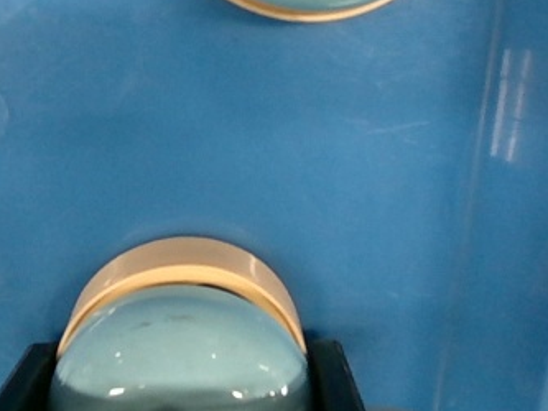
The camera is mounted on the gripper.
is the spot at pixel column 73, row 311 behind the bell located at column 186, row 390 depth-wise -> yes
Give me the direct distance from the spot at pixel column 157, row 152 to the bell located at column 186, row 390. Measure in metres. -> about 0.051 metres
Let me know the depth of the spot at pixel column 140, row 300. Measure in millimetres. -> about 134 millimetres
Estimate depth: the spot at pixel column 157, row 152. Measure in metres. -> about 0.141 metres
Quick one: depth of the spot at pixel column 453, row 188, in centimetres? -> about 15.0 centimetres
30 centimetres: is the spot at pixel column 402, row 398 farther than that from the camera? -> no
